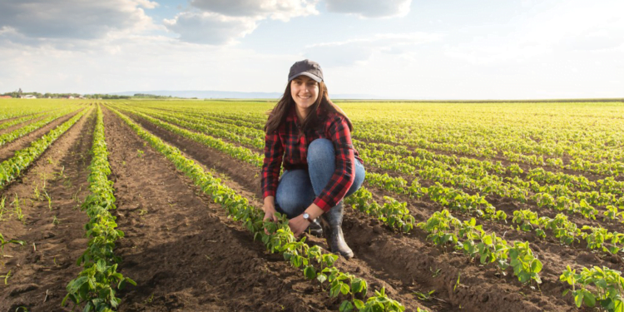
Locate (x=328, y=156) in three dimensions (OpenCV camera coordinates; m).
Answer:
(0.16, 0.00, 3.52)

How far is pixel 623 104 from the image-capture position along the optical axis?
53906 mm

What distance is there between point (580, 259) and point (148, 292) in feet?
15.3

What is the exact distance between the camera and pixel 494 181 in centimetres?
736

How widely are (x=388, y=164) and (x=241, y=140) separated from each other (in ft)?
24.7

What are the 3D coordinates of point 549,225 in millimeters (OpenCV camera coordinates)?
(3062, 901, 4688)

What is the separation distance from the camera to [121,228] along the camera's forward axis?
4.57m

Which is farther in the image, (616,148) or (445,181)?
(616,148)

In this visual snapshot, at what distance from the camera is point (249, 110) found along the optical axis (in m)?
44.9

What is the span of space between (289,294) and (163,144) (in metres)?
9.70

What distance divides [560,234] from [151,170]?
26.2ft

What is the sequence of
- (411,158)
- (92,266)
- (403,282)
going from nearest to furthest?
(92,266) → (403,282) → (411,158)

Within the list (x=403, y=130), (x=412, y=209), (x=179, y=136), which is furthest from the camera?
(x=403, y=130)

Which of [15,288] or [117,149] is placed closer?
[15,288]

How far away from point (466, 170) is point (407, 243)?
525cm

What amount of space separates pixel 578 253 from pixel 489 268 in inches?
60.6

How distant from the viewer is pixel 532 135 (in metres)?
18.8

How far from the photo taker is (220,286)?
3.15 metres

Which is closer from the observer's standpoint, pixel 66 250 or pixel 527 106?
pixel 66 250

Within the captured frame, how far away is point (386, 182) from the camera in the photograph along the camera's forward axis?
23.7ft

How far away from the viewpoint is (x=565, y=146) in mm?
13312

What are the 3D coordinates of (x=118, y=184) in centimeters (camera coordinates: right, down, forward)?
(-373, 55, 701)

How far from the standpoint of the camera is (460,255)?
13.0 feet
